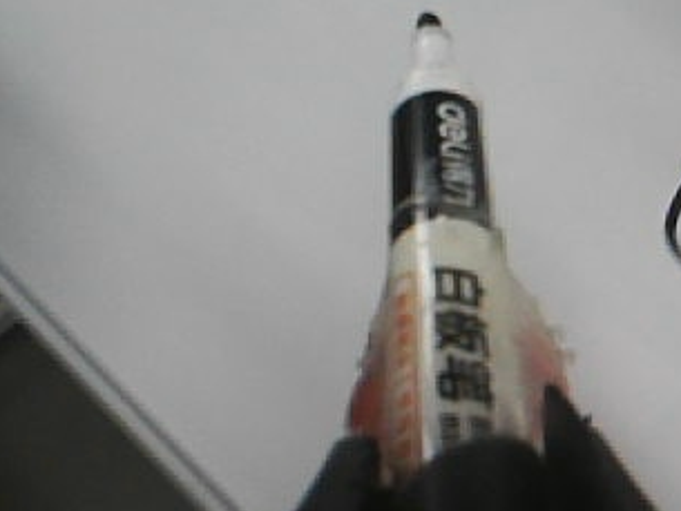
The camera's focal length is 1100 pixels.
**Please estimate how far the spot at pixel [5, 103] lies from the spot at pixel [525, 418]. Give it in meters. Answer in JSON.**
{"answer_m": 0.414}

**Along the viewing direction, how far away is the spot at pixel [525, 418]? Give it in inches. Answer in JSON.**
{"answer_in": 4.9}

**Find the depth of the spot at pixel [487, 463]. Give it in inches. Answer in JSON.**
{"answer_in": 4.1}

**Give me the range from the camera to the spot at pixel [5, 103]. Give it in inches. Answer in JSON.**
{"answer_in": 19.4}

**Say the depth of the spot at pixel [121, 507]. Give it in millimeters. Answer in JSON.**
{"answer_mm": 1218}

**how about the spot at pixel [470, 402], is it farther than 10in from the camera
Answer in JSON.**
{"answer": false}

